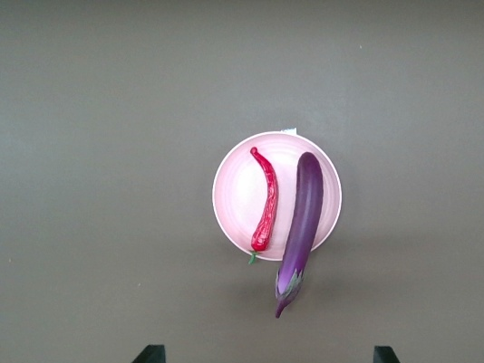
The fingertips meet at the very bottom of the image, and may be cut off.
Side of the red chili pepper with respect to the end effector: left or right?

left

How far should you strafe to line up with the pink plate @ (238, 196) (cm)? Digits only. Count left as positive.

+7.5

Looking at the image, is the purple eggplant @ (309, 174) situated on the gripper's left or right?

right

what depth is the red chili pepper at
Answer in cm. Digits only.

54.3

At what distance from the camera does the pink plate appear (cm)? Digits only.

55.0

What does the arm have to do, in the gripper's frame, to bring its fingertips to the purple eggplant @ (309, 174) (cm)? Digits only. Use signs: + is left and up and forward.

(-3.3, +9.9, +33.5)

